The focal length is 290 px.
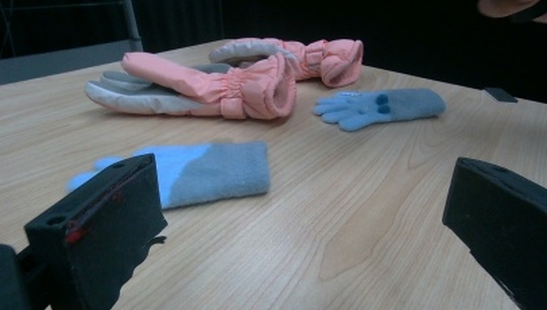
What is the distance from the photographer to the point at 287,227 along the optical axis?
0.568 ft

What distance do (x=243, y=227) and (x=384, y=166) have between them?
0.402 feet

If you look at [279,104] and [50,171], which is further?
[279,104]

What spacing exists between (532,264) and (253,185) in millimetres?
152

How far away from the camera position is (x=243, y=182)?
196mm

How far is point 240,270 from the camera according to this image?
0.15 meters

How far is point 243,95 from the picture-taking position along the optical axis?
26.9 centimetres

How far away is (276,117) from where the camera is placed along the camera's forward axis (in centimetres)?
29.8

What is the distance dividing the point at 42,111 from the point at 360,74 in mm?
396

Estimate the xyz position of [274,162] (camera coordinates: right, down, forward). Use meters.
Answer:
(0.001, 0.006, 0.230)

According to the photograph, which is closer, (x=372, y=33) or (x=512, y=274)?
(x=512, y=274)

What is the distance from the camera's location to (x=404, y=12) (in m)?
0.55

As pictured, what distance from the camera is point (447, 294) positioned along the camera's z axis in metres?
0.14

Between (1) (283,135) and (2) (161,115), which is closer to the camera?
(1) (283,135)

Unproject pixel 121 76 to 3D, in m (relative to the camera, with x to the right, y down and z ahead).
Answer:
(-0.160, -0.083, 0.307)

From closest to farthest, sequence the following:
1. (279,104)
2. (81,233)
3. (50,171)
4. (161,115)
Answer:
(81,233) → (50,171) → (279,104) → (161,115)

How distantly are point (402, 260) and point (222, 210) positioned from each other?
0.350 feet

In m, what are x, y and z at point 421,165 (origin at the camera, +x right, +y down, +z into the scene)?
(0.117, 0.008, 0.230)

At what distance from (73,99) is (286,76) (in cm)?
25.0

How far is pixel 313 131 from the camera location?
27.4cm

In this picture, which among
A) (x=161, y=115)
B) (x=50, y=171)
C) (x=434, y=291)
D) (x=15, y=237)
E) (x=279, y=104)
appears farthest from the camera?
(x=161, y=115)

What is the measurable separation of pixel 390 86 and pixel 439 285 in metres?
0.29

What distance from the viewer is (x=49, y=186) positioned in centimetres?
20.3
